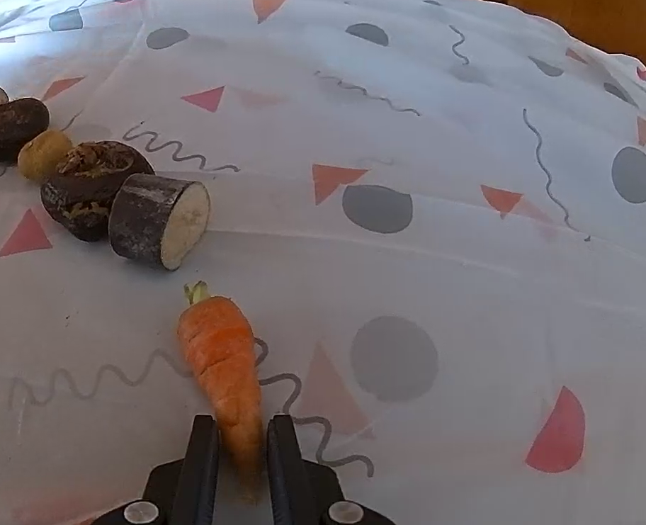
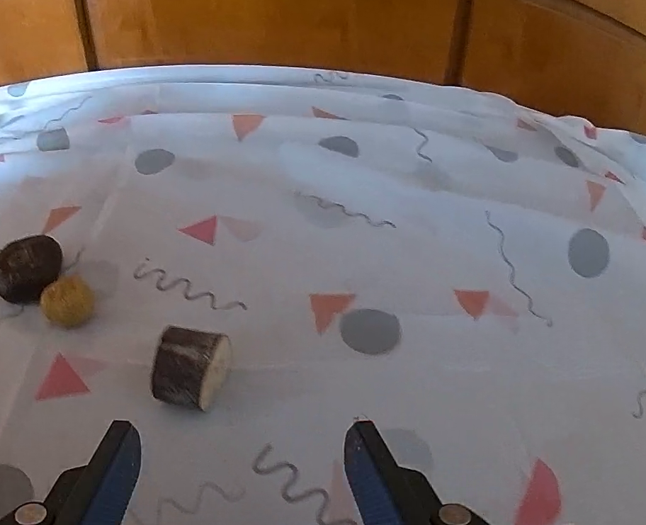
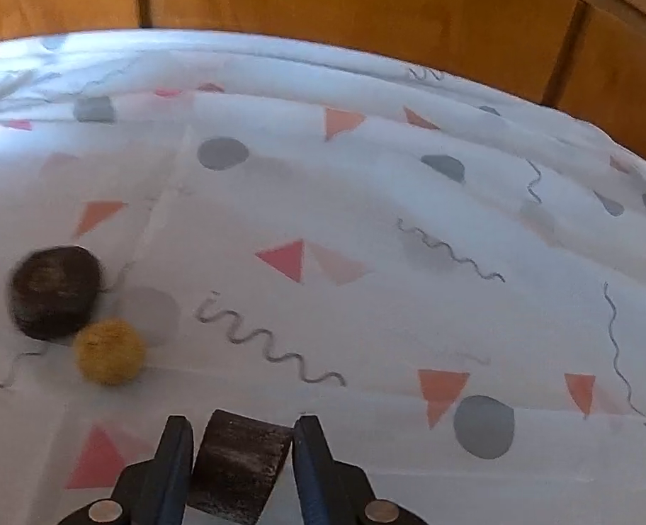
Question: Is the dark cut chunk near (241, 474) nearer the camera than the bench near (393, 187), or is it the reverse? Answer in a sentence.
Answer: Weighing the dark cut chunk near (241, 474) against the bench near (393, 187) for camera distance, the nearer is the dark cut chunk.

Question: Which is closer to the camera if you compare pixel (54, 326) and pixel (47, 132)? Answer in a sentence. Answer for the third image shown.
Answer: Of pixel (54, 326) and pixel (47, 132), the lower depth value goes to pixel (54, 326).

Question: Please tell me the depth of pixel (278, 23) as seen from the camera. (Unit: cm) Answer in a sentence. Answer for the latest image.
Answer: Pixel (278, 23) lies at roughly 33.8 cm from the camera.

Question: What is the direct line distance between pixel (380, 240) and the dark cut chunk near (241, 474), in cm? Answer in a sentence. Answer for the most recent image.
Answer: The Euclidean distance from pixel (380, 240) to the dark cut chunk near (241, 474) measures 14.7 cm.

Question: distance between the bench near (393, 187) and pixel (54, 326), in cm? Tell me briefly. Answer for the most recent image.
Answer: Straight-line distance, the bench near (393, 187) to pixel (54, 326): 19.4 cm.

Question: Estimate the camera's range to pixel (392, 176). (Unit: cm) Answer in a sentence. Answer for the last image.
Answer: The camera is separated from pixel (392, 176) by 25.6 cm.

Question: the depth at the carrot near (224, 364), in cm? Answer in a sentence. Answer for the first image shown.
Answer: In camera coordinates, the carrot near (224, 364) has a depth of 11.8 cm.

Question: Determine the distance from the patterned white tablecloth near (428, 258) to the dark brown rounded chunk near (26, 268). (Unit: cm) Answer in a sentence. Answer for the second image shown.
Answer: The Euclidean distance from the patterned white tablecloth near (428, 258) to the dark brown rounded chunk near (26, 268) measures 22.7 cm.

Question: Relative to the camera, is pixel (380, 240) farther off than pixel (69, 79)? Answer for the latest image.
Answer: No

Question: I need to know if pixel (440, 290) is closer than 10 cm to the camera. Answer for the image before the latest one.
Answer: No

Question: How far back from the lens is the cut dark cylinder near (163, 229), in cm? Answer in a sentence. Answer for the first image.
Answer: The range from the camera to the cut dark cylinder near (163, 229) is 13.2 cm.

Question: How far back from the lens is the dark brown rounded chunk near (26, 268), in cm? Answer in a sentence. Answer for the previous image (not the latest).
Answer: The dark brown rounded chunk near (26, 268) is at a depth of 18.8 cm.

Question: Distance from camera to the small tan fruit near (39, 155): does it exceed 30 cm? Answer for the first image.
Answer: No

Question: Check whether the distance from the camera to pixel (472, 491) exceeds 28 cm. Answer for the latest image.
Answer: No

